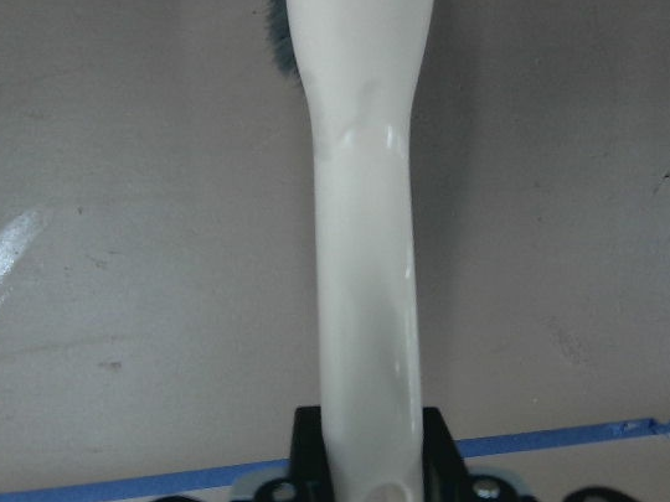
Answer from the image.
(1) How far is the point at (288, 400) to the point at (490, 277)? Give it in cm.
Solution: about 11.0 cm
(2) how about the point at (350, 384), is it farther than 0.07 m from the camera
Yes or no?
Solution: yes
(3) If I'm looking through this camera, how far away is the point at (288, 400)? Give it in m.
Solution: about 0.267 m
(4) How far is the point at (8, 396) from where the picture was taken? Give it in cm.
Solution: about 24.6 cm
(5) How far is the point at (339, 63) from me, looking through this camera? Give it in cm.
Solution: about 13.7 cm
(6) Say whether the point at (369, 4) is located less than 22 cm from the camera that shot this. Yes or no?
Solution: yes
